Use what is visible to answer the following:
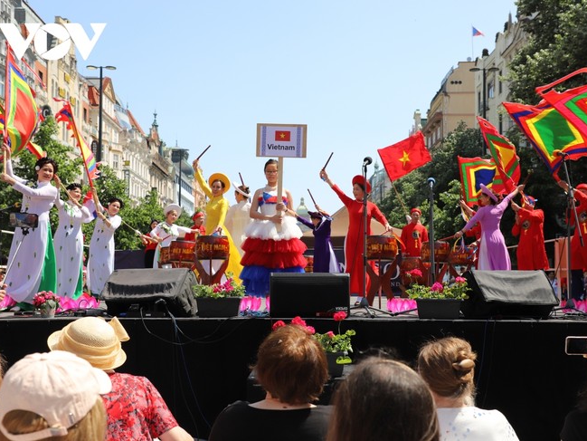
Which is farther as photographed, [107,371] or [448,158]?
[448,158]

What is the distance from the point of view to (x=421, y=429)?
6.69 ft

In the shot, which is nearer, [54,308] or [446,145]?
[54,308]

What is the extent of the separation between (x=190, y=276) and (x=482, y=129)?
29.4 feet

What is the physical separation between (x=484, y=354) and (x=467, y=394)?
3.71 m

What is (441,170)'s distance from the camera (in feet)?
166

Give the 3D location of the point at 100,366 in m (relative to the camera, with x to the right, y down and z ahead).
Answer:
(-0.86, 0.65, 3.76)

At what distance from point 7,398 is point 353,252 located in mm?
10645

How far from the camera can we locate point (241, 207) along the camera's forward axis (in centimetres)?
1508

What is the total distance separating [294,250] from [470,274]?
4.32m

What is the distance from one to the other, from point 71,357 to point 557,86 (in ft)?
81.7

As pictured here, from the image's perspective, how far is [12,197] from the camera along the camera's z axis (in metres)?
33.1

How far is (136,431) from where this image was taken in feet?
11.9

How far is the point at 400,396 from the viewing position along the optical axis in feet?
6.65

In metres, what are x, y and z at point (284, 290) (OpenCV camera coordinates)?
(-0.08, 0.60, 7.15)

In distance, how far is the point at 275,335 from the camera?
3.44 meters

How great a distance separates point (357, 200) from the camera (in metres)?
12.6

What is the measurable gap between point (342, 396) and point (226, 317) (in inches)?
210

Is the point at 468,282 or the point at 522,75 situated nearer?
the point at 468,282

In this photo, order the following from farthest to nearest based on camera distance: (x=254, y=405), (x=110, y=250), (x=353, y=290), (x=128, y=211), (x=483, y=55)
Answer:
(x=483, y=55)
(x=128, y=211)
(x=110, y=250)
(x=353, y=290)
(x=254, y=405)

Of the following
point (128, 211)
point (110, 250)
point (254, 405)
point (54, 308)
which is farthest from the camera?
point (128, 211)

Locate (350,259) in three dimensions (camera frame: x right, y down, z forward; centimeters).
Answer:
(87, 59, 1267)

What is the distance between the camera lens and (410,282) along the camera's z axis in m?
13.5
